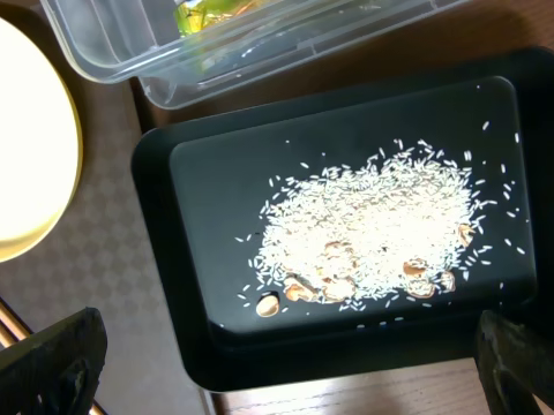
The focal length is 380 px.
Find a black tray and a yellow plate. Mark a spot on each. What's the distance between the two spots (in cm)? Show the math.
Black tray: at (202, 182), depth ≈ 27.6 cm
Yellow plate: at (0, 128), depth ≈ 27.9 cm
Difference across the image ≈ 15.9 cm
Depth difference = 27.9 − 27.6 = 0.3 cm
Straight-line distance = √(difference across the image² + depth difference²) = √(15.9² + 0.3²) = 15.9 cm
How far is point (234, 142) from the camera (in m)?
0.269
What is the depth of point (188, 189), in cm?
27.7
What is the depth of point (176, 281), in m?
0.268
